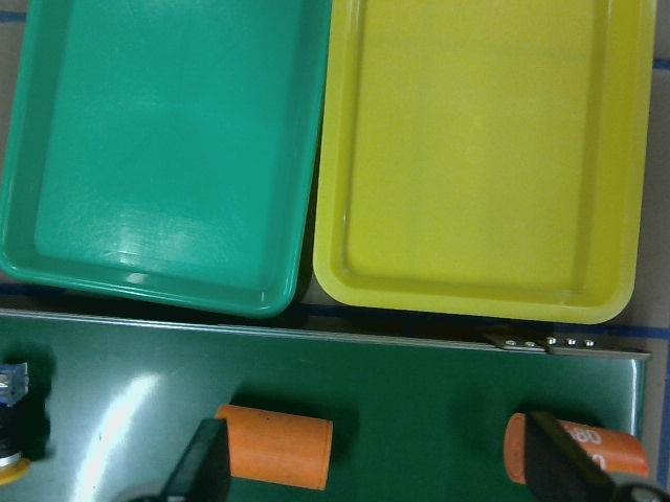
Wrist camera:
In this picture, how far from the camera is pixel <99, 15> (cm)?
42 cm
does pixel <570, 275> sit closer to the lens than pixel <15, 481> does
no
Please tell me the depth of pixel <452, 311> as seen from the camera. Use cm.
40 cm
